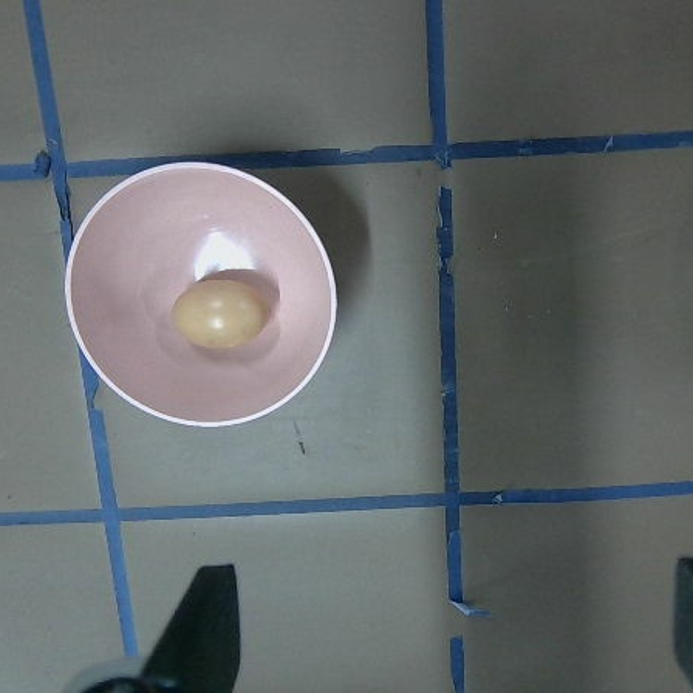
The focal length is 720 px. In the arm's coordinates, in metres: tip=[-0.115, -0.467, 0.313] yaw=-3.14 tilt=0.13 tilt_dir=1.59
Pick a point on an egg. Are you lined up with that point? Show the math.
Egg: at (218, 314)
Where the gripper would land: (413, 301)
Error right in the image ≈ -0.118 m
Error up in the image ≈ 0.000 m
Image right, in the arm's axes = (cos(yaw), sin(yaw)) = (cos(-3.14), sin(-3.14)) = (-1.000, -0.002)
Image up, in the arm's axes = (-sin(yaw), cos(yaw)) = (0.002, -1.000)
Move = error right · image right + error up · image up = -0.118 · (-1.000, -0.002) + 0.000 · (0.002, -1.000) = (0.118, 0.000) m
Target = tip + move = (-0.115, -0.467) + (0.118, 0.000) = (0.003, -0.467) m
Distance to move = √(0.118² + 0.000²) = 0.118 m
Lined up (within 0.02 m)? 0.118 ≥ 0.02, so no
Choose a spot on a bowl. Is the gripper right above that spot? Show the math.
Bowl: at (130, 260)
Where the gripper would land: (413, 301)
Error right in the image ≈ -0.172 m
Error up in the image ≈ 0.031 m
Image right, in the arm's axes = (cos(yaw), sin(yaw)) = (cos(-3.14), sin(-3.14)) = (-1.000, -0.002)
Image up, in the arm's axes = (-sin(yaw), cos(yaw)) = (0.002, -1.000)
Move = error right · image right + error up · image up = -0.172 · (-1.000, -0.002) + 0.031 · (0.002, -1.000) = (0.172, -0.031) m
Target = tip + move = (-0.115, -0.467) + (0.172, -0.031) = (0.057, -0.498) m
Distance to move = √(0.172² + (-0.031)²) = 0.175 m
Lined up (within 0.02 m)? 0.175 ≥ 0.02, so no
